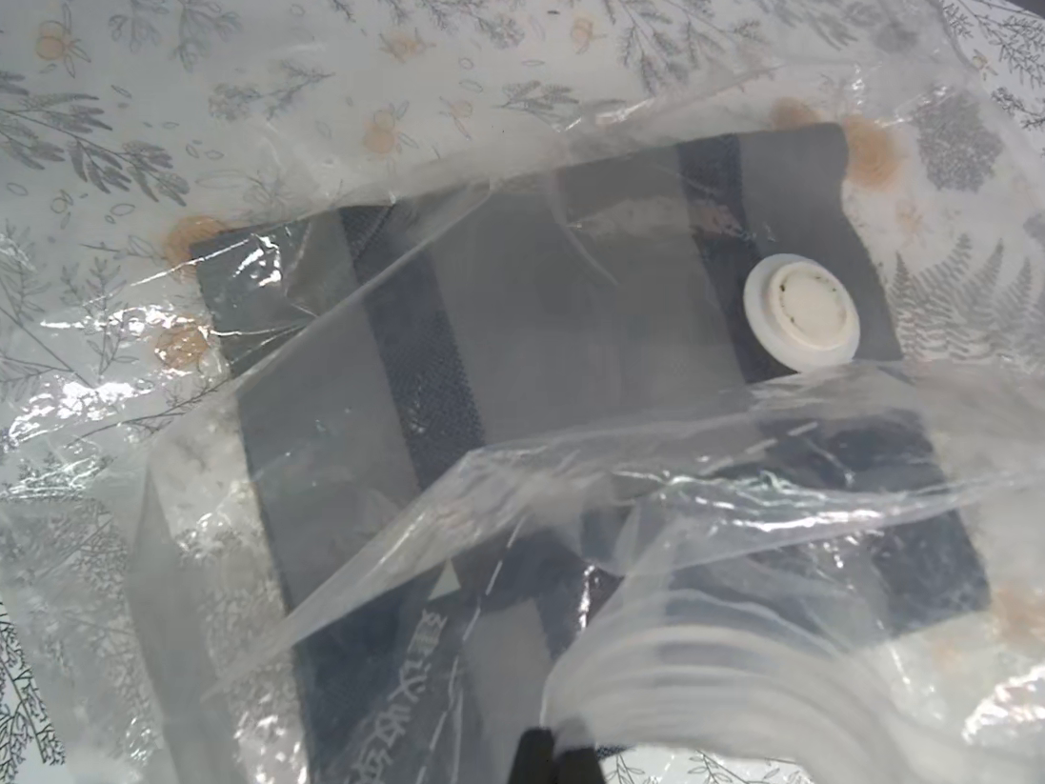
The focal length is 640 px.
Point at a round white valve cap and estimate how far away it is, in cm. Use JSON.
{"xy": [798, 305], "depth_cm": 30.9}
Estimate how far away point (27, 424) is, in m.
0.251
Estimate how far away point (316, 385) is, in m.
0.274
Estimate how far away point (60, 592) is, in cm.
24.3
